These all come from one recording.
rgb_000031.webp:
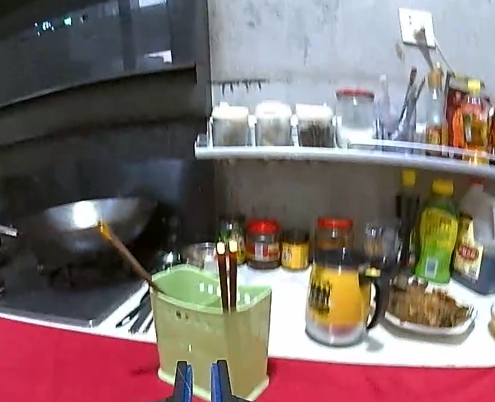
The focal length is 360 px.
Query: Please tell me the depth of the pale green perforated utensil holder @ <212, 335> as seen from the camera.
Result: 37.1 centimeters
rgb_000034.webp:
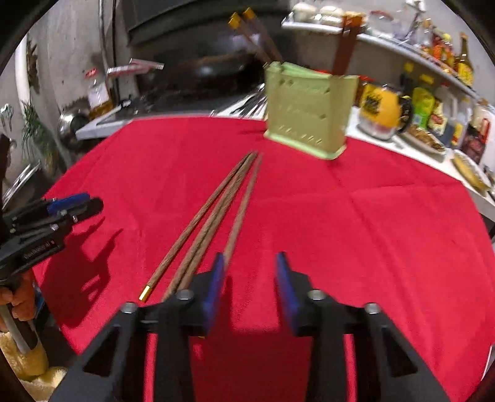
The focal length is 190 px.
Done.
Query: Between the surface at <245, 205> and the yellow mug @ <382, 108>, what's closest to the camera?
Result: the surface at <245, 205>
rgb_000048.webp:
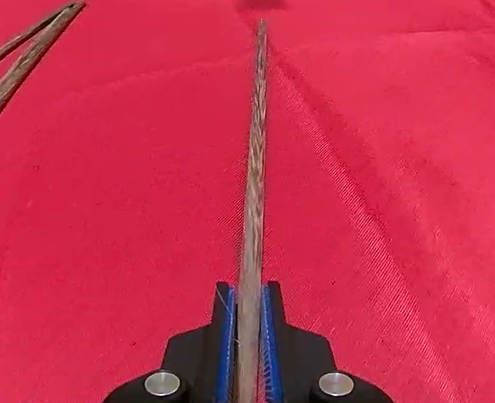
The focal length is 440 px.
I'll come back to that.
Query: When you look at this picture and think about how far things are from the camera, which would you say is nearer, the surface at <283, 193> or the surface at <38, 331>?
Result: the surface at <38, 331>
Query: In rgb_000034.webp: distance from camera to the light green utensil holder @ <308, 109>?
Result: 24.2 centimeters
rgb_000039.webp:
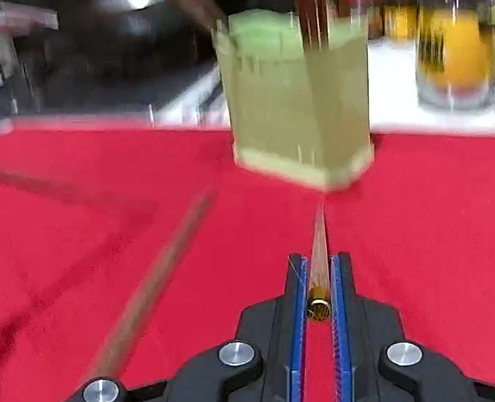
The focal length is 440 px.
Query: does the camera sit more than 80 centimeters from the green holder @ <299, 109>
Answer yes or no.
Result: no
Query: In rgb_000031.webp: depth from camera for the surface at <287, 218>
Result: 90.0 centimeters
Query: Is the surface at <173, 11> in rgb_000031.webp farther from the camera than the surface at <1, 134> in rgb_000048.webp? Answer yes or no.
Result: yes
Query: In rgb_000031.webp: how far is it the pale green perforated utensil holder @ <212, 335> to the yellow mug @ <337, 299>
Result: 21.1 centimeters
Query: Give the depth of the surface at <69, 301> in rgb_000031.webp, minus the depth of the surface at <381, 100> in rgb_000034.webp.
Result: 36.6 centimeters
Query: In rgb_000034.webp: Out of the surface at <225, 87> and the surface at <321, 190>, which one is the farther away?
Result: the surface at <225, 87>
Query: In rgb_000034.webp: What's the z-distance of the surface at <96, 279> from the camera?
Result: 14.5 centimeters
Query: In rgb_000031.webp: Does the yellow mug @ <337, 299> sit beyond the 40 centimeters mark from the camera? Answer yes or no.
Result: yes
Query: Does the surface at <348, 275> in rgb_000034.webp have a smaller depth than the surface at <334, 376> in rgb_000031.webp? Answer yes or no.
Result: yes
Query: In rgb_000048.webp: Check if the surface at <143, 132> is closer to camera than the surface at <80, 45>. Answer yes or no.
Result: yes
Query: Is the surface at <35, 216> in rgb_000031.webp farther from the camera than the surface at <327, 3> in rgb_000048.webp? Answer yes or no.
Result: yes
